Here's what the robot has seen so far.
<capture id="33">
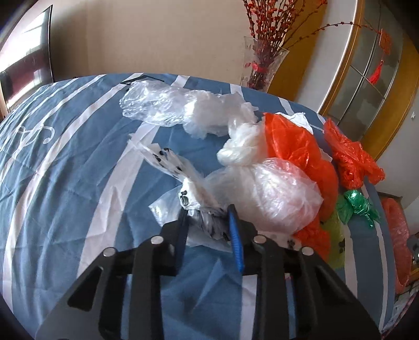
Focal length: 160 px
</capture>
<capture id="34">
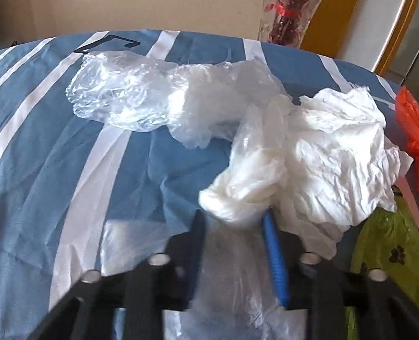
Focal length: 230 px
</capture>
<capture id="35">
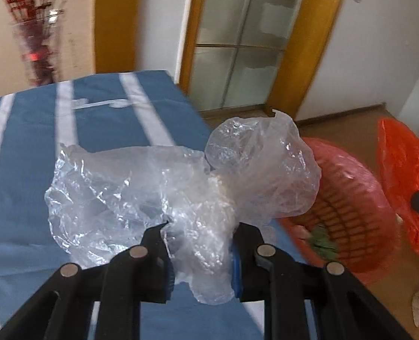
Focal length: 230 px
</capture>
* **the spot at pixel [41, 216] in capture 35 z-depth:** 19.6 cm.
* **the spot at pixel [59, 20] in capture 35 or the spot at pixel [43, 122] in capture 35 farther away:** The spot at pixel [59, 20] in capture 35.
